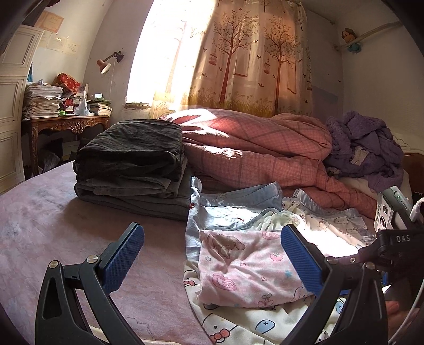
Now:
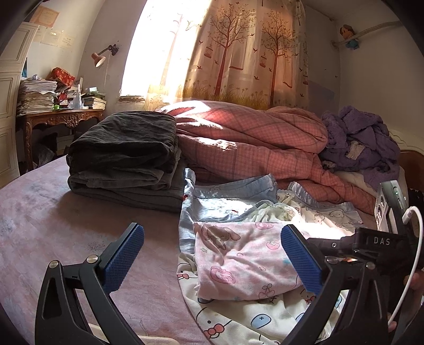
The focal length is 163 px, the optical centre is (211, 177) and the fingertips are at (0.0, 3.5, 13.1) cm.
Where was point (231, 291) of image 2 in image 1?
[232, 298]
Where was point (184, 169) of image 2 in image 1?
[191, 178]
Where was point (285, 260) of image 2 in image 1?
[287, 273]
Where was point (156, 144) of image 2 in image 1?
[163, 153]
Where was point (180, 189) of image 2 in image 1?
[186, 198]
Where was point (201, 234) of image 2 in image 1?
[206, 243]
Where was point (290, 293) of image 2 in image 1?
[291, 302]
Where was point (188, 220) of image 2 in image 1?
[194, 228]
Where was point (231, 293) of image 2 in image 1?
[231, 300]
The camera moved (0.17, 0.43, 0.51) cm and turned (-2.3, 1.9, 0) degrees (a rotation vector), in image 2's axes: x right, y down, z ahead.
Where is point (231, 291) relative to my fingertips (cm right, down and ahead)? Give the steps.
Match in image 1: (232, 298)
Lens distortion: too large to triangulate
Estimated depth ≈ 13.7 cm
Right of the camera ≈ 2.1 cm
Down from the camera ≈ 11.8 cm
Offset = (right, down, depth) - fingertips = (2.1, 11.8, 13.7) - (0.0, 3.5, 13.1) = (2.1, 8.3, 0.6) cm
Is that point where the fingertips would close? no
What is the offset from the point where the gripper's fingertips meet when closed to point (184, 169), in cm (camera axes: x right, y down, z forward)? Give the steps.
Match in image 1: (191, 178)
Lens distortion: small
With the camera's turn undone = (191, 178) rotated by (2.3, -1.9, 0) degrees = (185, 171)
Shift in y = 171 - 169 = 2 px, too small to triangulate
Estimated depth ≈ 37.8 cm
Right of the camera = (x - centre x) × depth / focal length = (184 - 211) × 37.8 / 163 = -6.3 cm
Down from the camera = (y - centre y) × depth / focal length = (169 - 177) × 37.8 / 163 = -1.9 cm
Offset = (right, down, depth) - fingertips = (-6.3, -1.9, 37.8) - (0.0, 3.5, 13.1) = (-6.3, -5.4, 24.7) cm
Is that point where the fingertips would close? no
